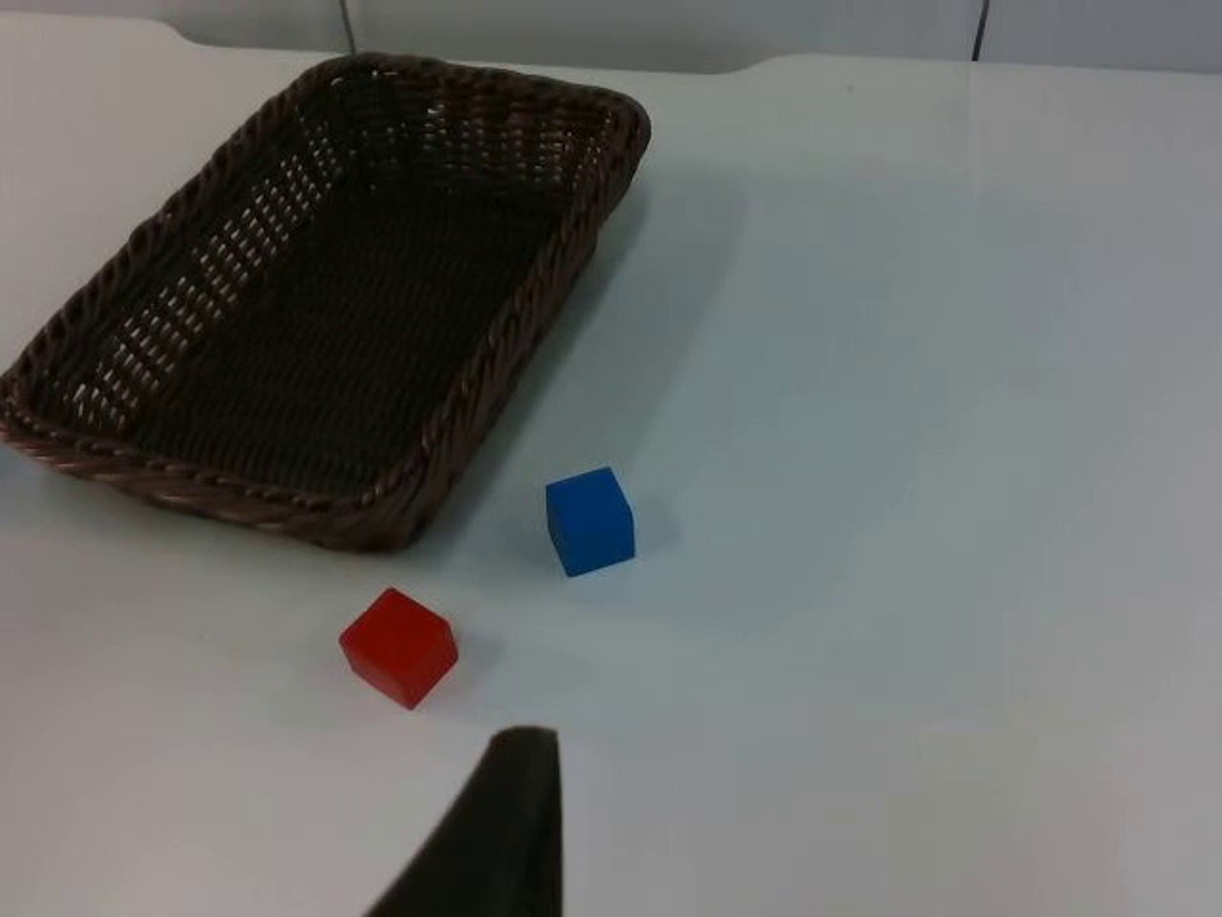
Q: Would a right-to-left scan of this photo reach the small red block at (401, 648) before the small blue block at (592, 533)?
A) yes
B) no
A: B
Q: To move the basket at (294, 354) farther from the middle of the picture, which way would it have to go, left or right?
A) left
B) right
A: A
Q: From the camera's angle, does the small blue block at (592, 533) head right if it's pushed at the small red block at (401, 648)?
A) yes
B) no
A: B
